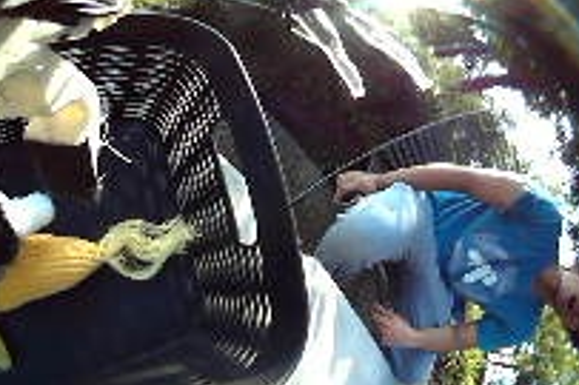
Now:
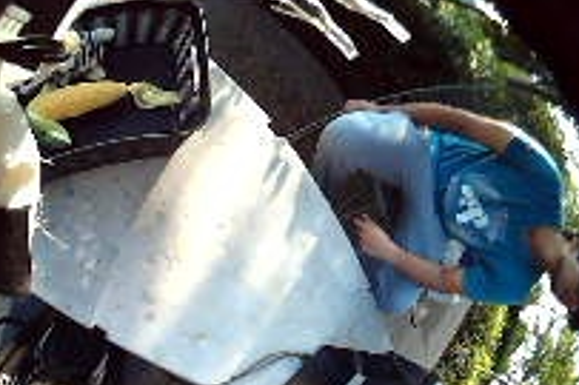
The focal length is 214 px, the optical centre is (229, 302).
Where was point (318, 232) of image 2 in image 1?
[352, 352]
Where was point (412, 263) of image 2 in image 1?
[430, 341]
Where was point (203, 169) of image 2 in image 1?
hidden
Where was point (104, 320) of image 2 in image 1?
out of view
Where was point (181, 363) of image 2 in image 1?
out of view
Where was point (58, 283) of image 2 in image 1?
out of view
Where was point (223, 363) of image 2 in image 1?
out of view
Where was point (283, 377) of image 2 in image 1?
out of view
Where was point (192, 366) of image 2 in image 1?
out of view
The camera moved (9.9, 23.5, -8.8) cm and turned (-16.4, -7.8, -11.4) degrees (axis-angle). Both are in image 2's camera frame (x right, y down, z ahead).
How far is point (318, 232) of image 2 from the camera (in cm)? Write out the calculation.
Match in image 1: (352, 352)
Lens distortion: too large to triangulate
Estimated depth ≈ 51.9 cm
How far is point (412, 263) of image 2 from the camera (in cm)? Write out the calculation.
Match in image 1: (430, 341)
Lens distortion: too large to triangulate
Estimated depth ≈ 53.0 cm
